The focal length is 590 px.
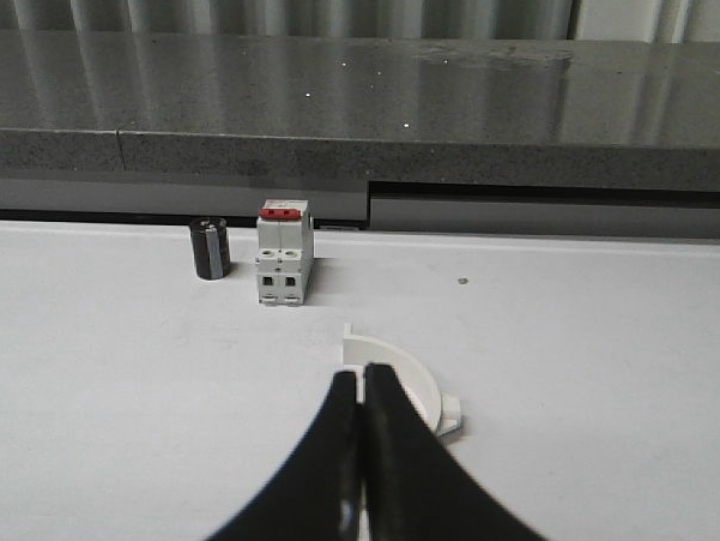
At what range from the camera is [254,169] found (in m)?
0.55

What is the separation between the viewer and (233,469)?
32.8 centimetres

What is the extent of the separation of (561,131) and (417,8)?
1.850ft

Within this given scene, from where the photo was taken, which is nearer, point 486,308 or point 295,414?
point 295,414

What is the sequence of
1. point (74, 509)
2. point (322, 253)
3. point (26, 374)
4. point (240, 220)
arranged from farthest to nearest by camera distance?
point (240, 220) → point (322, 253) → point (26, 374) → point (74, 509)

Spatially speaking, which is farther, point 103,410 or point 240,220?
point 240,220

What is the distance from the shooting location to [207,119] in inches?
22.56

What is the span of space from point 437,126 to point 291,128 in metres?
0.14

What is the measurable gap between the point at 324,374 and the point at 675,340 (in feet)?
0.83

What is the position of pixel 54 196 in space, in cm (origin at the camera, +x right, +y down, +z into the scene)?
(-30.6, -7.5, 59.3)

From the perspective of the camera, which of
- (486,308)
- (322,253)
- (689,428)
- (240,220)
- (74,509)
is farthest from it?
(240,220)

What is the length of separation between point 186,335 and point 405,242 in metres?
0.22

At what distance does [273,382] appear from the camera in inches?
15.30

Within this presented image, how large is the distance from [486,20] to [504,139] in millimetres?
576

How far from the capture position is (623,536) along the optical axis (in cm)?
29.2

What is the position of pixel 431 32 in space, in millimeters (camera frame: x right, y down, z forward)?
(128, -422, 1043)

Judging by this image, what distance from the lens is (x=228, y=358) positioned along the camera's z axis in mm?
409

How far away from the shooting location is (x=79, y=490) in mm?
316

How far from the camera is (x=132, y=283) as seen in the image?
49.2cm

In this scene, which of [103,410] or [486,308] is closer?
[103,410]

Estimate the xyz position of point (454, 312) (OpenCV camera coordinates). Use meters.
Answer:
(0.073, 0.032, 0.458)

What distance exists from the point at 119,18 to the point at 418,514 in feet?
3.98

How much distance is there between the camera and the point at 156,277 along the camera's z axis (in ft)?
1.64
